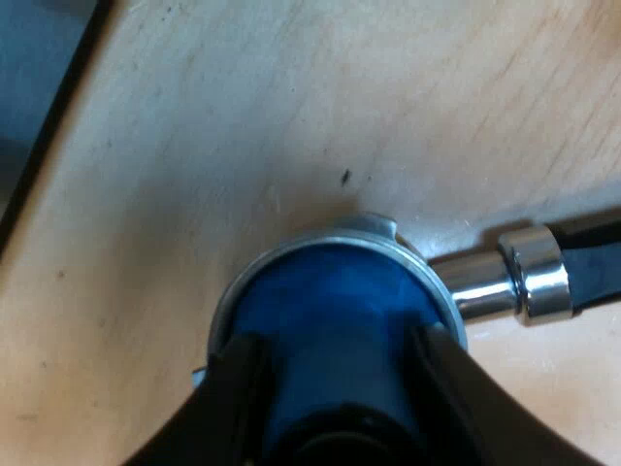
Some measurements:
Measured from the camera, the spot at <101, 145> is 15.8 centimetres away.
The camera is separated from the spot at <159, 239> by 16.0 centimetres.
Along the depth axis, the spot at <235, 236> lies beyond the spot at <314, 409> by 7.9 centimetres.
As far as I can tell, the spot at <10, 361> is 16.2 centimetres from the camera.
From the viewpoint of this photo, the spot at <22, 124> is 15.2 centimetres away.
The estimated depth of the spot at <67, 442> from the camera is 16.4 centimetres.
